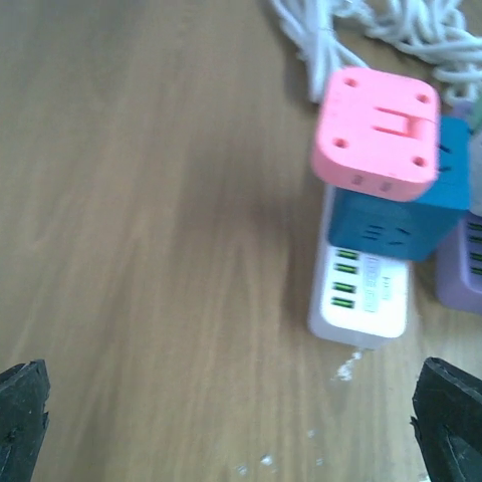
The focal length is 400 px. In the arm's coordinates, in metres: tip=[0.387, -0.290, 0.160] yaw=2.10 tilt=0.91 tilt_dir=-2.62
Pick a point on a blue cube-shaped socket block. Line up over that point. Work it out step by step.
Blue cube-shaped socket block: at (374, 225)
Going straight down, the gripper lands at: (228, 418)
Offset right in the picture ~ 0.079 m
Offset up in the picture ~ 0.090 m
Picture right, in the arm's axes = (cos(yaw), sin(yaw)) = (cos(2.10), sin(2.10)) = (-0.505, 0.863)
Picture up, in the arm's axes = (-sin(yaw), cos(yaw)) = (-0.863, -0.505)
Move = offset right * picture right + offset up * picture up = 0.079 * (-0.505, 0.863) + 0.090 * (-0.863, -0.505) = (-0.118, 0.023) m
New position = tip + move = (0.387, -0.290) + (-0.118, 0.023) = (0.269, -0.267) m
Length of the move = sqrt((-0.118)**2 + 0.023**2) = 0.120 m
Lined up before the move (within 0.02 m)? 0.120 >= 0.02, so no
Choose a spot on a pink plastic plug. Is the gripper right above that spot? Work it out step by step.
Pink plastic plug: at (379, 125)
Going straight down, the gripper lands at: (228, 418)
Offset right in the picture ~ 0.072 m
Offset up in the picture ~ 0.119 m
Picture right, in the arm's axes = (cos(yaw), sin(yaw)) = (cos(2.10), sin(2.10)) = (-0.505, 0.863)
Picture up, in the arm's axes = (-sin(yaw), cos(yaw)) = (-0.863, -0.505)
Move = offset right * picture right + offset up * picture up = 0.072 * (-0.505, 0.863) + 0.119 * (-0.863, -0.505) = (-0.139, 0.002) m
New position = tip + move = (0.387, -0.290) + (-0.139, 0.002) = (0.248, -0.288) m
Length of the move = sqrt((-0.139)**2 + 0.002**2) = 0.139 m
Lined up (within 0.02 m)? 0.139 >= 0.02, so no
